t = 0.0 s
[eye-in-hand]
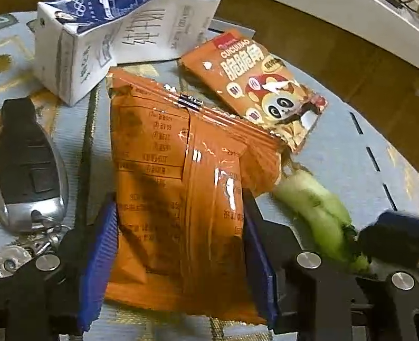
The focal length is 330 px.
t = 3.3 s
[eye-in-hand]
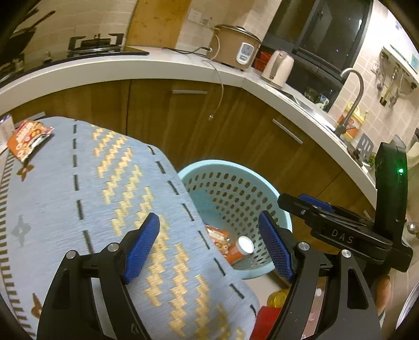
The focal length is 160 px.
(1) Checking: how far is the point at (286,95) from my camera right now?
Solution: 0.748 metres.
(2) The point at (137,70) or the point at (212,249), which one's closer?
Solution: The point at (212,249).
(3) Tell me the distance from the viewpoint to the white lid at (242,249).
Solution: 0.357 metres.
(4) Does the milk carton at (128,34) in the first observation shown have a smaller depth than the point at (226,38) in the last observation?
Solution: Yes.
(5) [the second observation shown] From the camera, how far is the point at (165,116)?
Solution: 0.486 metres.
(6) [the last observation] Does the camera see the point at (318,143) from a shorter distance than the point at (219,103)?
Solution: Yes.
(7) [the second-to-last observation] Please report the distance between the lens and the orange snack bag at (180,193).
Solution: 0.106 metres.
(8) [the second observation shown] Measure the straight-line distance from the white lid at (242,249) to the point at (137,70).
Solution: 0.499 metres.
